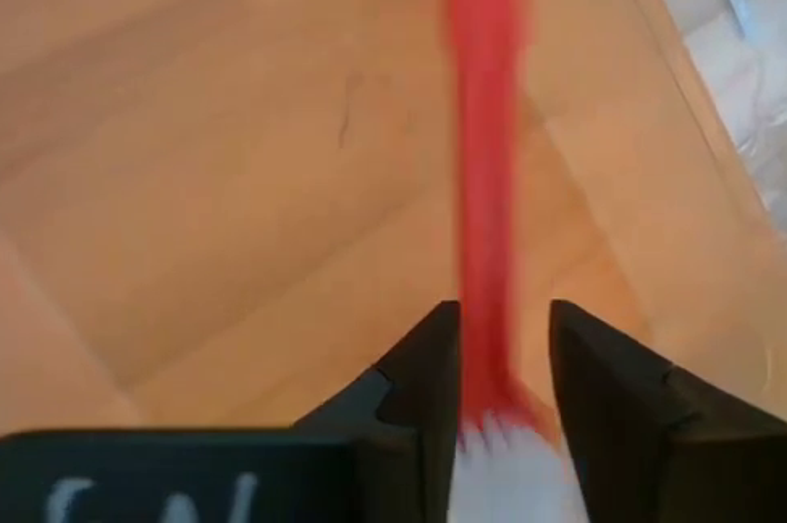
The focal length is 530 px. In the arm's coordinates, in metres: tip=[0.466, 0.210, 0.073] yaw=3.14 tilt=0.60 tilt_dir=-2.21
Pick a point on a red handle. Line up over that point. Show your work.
Red handle: pixel (485, 136)
Spot straight below the gripper: (408, 317)
Error right in the picture ≈ 0.027 m
Error up in the picture ≈ 0.065 m
Picture right, in the arm's axes = (cos(yaw), sin(yaw)) = (cos(3.14), sin(3.14)) = (-1.000, 0.002)
Picture up, in the arm's axes = (-sin(yaw), cos(yaw)) = (-0.002, -1.000)
Move = error right · picture right + error up · picture up = 0.027 · (-1.000, 0.002) + 0.065 · (-0.002, -1.000) = (-0.027, -0.065) m
New position = tip + move = (0.466, 0.210) + (-0.027, -0.065) = (0.439, 0.145) m
Distance to move = √((-0.027)² + (-0.065)²) = 0.070 m
Already lined up (within 0.02 m)? 0.070 ≥ 0.02, so no
